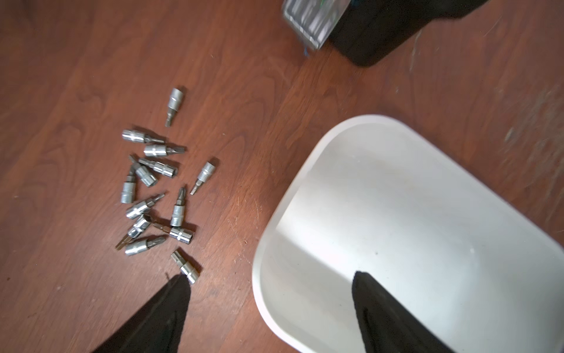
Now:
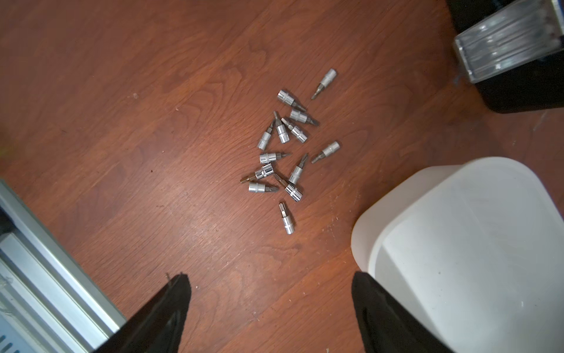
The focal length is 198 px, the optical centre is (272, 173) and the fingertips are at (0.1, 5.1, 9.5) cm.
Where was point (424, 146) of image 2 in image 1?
[308, 128]
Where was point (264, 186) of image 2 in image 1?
[144, 243]
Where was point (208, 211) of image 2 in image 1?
[93, 296]
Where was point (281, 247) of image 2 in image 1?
[195, 300]
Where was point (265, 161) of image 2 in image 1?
[135, 215]
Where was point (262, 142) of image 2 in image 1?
[124, 195]
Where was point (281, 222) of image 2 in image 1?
[181, 272]
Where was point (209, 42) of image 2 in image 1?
[29, 110]
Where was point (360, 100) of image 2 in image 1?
[223, 107]
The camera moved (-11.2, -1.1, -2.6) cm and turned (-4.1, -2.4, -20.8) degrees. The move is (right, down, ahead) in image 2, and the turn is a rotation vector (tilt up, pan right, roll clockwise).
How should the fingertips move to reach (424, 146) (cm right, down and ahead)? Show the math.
In image 1: (308, 128)
Lens distortion: small
With the camera's turn undone = (308, 128) rotated by (4.1, 2.4, 20.8) degrees = (334, 130)
Shift in x = 334 - 424 = -90 px
Pixels from centre = 334 - 272 = 62 px
Depth = (focal length * move right - pixels from centre * move ahead) / shift = (198 * (-11.2) - 62 * (-2.6)) / (-90) = (-2217.6 - (-161.2)) / (-90) = -2056.4 / (-90) = 22.8 cm
Right of the camera ≈ 17.6 cm
Down from the camera ≈ -2.9 cm
From the fingertips = (right, down, depth) - fingertips = (17.6, -2.9, 22.8) - (0.1, 5.1, 9.5) = (17.5, -8.0, 13.3) cm
Is that point where the fingertips would close? no
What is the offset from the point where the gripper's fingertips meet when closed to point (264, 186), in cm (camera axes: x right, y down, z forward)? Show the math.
In image 1: (144, 243)
Lens distortion: small
With the camera's turn undone = (144, 243) rotated by (4.1, 2.4, 20.8) degrees = (144, 180)
Shift in x = 144 - 264 = -120 px
Pixels from centre = 144 - 272 = -128 px
Depth = (focal length * move right - pixels from centre * move ahead) / shift = (198 * (-11.2) - (-128) * (-2.6)) / (-120) = (-2217.6 - 332.8) / (-120) = -2550.4 / (-120) = 21.3 cm
Right of the camera = (x - centre x) * depth / focal length = (264 - 272) * 21.3 / 198 = -0.9 cm
Down from the camera = (y - centre y) * depth / focal length = (186 - 173) * 21.3 / 198 = 1.4 cm
From the fingertips = (right, down, depth) - fingertips = (-0.9, 1.4, 21.3) - (0.1, 5.1, 9.5) = (-1.0, -3.7, 11.8) cm
Is that point where the fingertips would close? no
